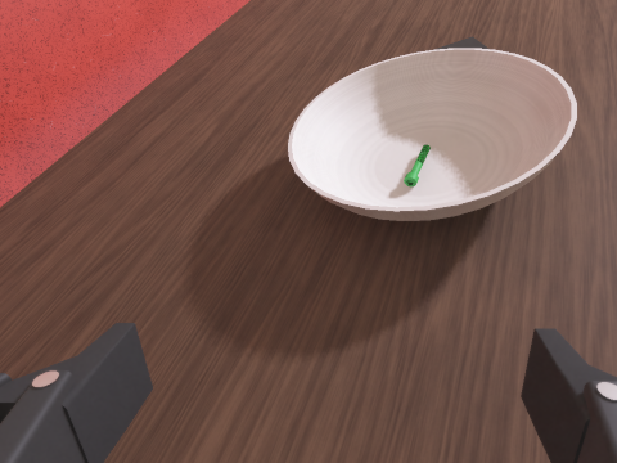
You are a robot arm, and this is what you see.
Compare the depth of the bolt at (414, 175) and the point at (420, 336). Which is farther?
the bolt at (414, 175)

Compare the depth of the bowl at (445, 111) and the point at (599, 176). Which is farther?
the bowl at (445, 111)

Compare the depth of the point at (142, 329) and the point at (257, 16). Which is farther?
the point at (257, 16)

Compare the depth of the point at (46, 163) and the point at (450, 283). Which is farther?
the point at (46, 163)

